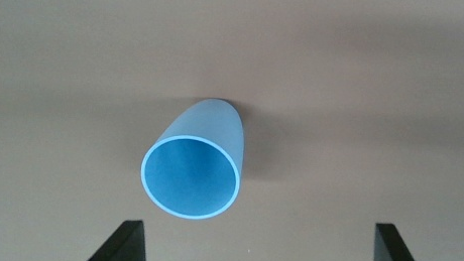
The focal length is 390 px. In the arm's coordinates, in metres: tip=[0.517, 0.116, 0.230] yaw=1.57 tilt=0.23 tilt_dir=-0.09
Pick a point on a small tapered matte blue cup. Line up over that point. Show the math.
Small tapered matte blue cup: pixel (191, 169)
Spot straight below the gripper: (280, 70)
Error right in the picture ≈ -0.084 m
Error up in the picture ≈ -0.083 m
Picture right, in the arm's axes = (cos(yaw), sin(yaw)) = (cos(1.57), sin(1.57)) = (0.001, 1.000)
Picture up, in the arm's axes = (-sin(yaw), cos(yaw)) = (-1.000, 0.001)
Move = error right · picture right + error up · picture up = -0.084 · (0.001, 1.000) + (-0.083) · (-1.000, 0.001) = (0.083, -0.084) m
Goal = tip + move = (0.517, 0.116) + (0.083, -0.084) = (0.600, 0.032) m
Distance to move = √(0.083² + (-0.084)²) = 0.118 m
Lined up to begin with (within 0.02 m)? 0.118 ≥ 0.02, so no
